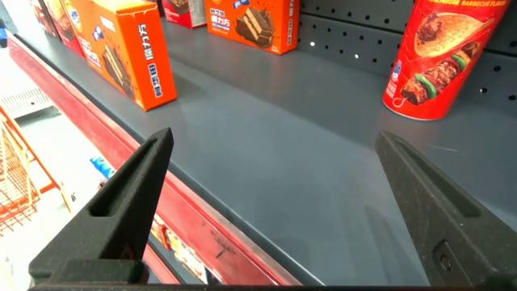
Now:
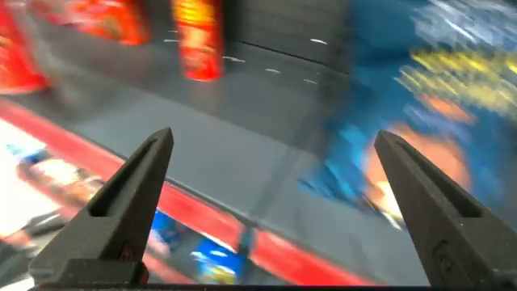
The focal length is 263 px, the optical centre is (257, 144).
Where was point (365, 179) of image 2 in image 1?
out of view
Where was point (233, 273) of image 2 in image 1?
out of view
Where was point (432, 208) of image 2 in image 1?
on the gripper
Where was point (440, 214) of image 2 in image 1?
on the gripper
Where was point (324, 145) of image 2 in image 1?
out of view
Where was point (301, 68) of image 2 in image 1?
out of view
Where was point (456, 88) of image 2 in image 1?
out of view
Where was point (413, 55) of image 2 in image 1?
out of view
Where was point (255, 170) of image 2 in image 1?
out of view
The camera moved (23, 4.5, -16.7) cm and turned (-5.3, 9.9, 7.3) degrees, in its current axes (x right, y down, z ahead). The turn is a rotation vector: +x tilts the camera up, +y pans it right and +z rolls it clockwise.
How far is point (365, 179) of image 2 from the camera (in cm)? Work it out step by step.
Same point in image 1: out of view, so can't triangulate
Depth by eye ≈ 27.0 cm
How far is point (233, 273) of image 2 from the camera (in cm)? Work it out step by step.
Same point in image 1: out of view, so can't triangulate
Depth by eye ≈ 51.6 cm
